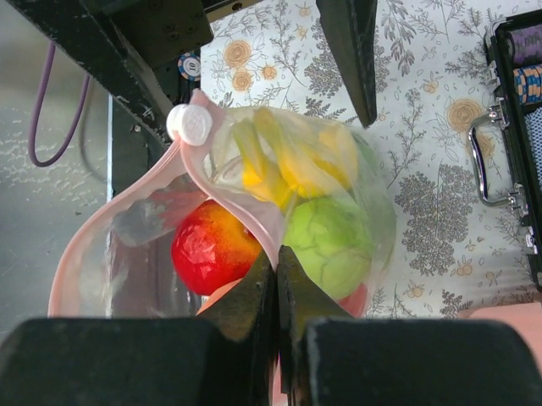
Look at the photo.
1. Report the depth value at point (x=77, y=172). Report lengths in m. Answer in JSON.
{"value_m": 0.553}
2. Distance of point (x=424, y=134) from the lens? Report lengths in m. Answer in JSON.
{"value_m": 0.433}
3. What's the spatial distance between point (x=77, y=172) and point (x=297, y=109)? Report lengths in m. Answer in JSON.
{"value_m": 0.342}
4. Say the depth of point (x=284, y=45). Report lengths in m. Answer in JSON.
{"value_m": 0.491}
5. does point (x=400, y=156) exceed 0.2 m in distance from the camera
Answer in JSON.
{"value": true}
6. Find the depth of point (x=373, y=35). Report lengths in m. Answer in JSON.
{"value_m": 0.165}
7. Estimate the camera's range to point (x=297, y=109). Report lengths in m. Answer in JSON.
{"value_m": 0.475}
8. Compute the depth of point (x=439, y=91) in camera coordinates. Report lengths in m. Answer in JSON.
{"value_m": 0.433}
